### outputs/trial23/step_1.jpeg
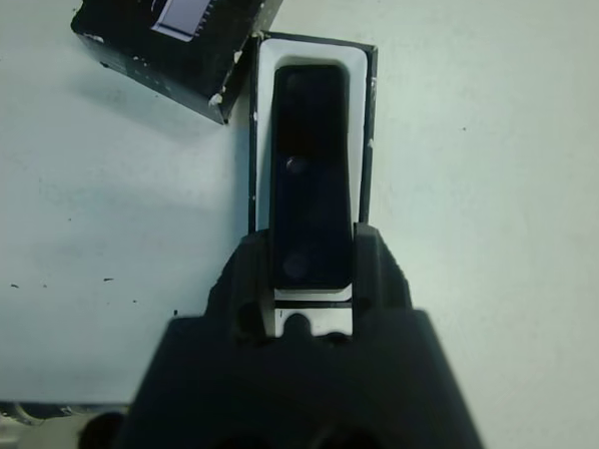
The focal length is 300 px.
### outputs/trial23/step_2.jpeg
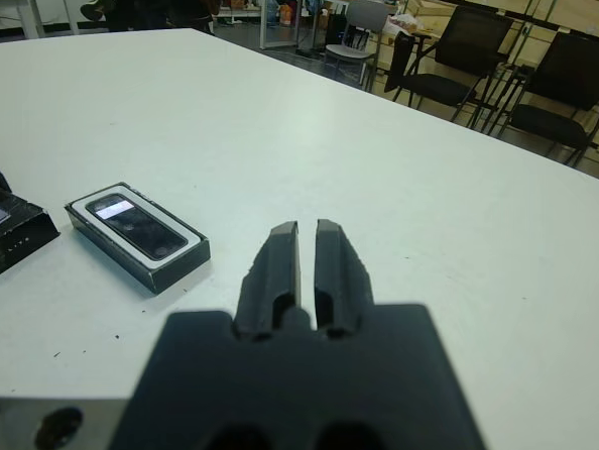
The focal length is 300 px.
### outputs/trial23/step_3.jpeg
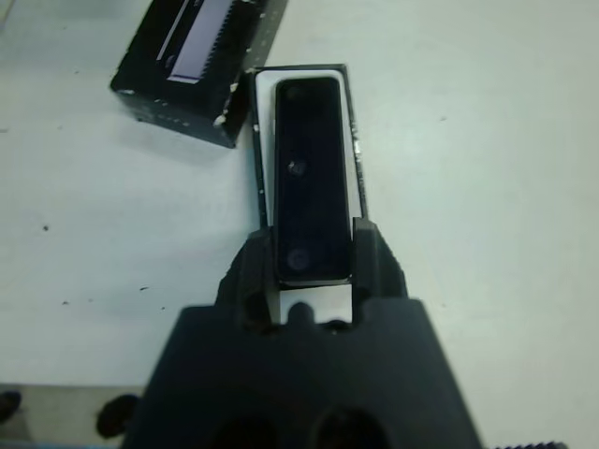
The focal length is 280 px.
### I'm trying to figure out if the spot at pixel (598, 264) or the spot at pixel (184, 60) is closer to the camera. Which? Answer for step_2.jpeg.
The spot at pixel (598, 264)

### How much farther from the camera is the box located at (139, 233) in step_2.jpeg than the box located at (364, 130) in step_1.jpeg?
10.0 centimeters

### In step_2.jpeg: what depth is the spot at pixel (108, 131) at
37.8 centimeters

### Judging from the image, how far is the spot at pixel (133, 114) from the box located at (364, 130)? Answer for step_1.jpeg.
9.7 centimeters

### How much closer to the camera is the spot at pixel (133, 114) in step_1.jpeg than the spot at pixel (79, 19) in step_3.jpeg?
2.7 centimeters

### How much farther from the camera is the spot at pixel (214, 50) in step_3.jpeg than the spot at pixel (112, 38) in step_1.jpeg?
2.3 centimeters

